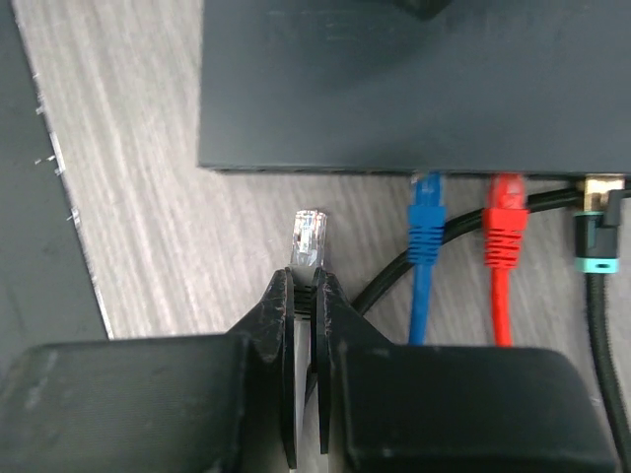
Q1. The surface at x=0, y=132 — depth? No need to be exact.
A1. 176mm

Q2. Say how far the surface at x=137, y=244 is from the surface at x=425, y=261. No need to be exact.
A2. 123mm

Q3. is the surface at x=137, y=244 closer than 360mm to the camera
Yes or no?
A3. yes

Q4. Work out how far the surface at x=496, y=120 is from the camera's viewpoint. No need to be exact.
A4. 129mm

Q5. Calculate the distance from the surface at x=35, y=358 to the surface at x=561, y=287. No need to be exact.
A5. 169mm

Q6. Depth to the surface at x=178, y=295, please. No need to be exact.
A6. 169mm

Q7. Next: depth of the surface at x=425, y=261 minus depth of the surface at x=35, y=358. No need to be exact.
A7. 107mm

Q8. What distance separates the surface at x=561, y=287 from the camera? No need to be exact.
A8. 151mm

